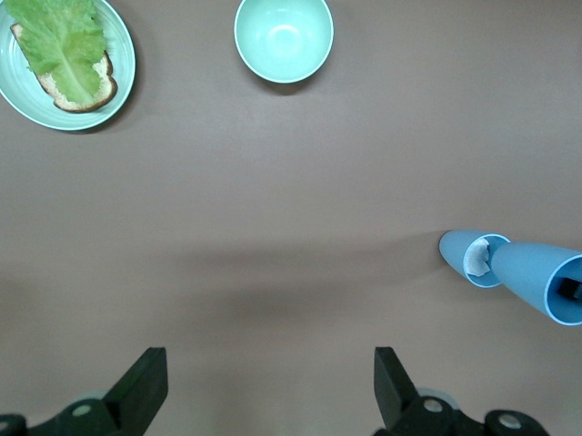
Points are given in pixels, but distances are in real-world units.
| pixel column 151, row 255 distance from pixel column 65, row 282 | 14.7 cm. |
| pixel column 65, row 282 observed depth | 56.5 cm. |
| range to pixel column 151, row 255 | 56.7 cm. |
